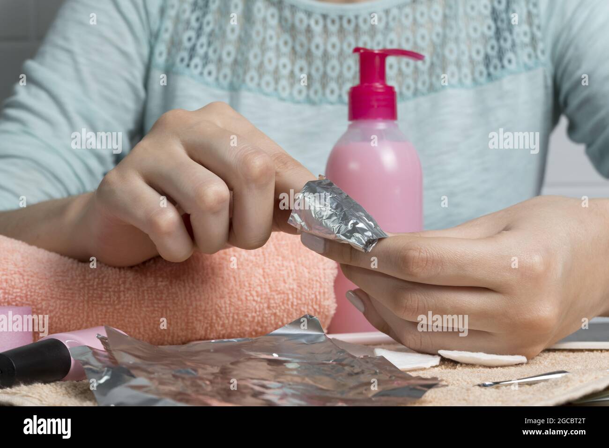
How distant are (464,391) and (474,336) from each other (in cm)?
9

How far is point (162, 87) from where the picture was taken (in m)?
0.77

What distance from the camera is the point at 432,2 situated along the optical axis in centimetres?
74

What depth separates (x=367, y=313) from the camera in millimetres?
368

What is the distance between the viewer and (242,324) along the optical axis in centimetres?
39

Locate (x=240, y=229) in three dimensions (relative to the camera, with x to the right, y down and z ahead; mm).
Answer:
(-41, 3, 335)

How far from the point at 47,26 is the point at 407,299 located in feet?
2.73

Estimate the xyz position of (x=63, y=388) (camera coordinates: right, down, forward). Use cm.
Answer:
(-12, 8, 26)

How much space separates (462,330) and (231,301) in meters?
0.17

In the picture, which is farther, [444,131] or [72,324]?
[444,131]

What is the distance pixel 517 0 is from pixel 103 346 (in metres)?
0.72

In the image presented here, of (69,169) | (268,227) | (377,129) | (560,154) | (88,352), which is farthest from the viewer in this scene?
(560,154)

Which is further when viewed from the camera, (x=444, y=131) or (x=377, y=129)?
(x=444, y=131)

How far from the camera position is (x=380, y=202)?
0.42m

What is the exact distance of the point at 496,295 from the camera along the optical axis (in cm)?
31

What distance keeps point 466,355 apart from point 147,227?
0.21 metres

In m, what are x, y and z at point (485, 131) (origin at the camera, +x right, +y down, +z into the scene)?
(0.26, -0.13, 0.76)

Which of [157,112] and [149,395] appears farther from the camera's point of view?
[157,112]

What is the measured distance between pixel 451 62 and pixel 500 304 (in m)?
0.52

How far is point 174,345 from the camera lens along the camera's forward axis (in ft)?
1.25

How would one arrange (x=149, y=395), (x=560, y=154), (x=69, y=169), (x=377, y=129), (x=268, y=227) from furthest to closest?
(x=560, y=154) → (x=69, y=169) → (x=377, y=129) → (x=268, y=227) → (x=149, y=395)

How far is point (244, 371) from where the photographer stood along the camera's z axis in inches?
9.7

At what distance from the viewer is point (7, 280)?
35 centimetres
